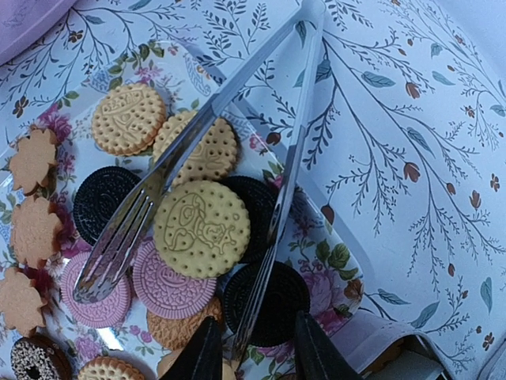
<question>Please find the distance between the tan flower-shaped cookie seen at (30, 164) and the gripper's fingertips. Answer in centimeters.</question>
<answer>Approximately 16.1 cm.</answer>
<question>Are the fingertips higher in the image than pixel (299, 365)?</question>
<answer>Yes.</answer>
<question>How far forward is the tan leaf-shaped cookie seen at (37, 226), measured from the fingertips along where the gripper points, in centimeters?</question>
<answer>Approximately 3.8 cm.</answer>
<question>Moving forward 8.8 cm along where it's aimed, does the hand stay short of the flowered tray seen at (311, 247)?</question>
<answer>no</answer>
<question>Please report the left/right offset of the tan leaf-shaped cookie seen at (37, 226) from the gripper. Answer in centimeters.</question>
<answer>It comes to 12.6 cm left.</answer>
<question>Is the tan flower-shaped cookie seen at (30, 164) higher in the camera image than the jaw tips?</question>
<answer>Yes.</answer>
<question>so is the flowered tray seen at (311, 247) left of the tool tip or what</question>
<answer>no</answer>
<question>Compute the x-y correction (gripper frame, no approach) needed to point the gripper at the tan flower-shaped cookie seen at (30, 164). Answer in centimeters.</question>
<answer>You'd move 14.1 cm left and 4.6 cm up.</answer>
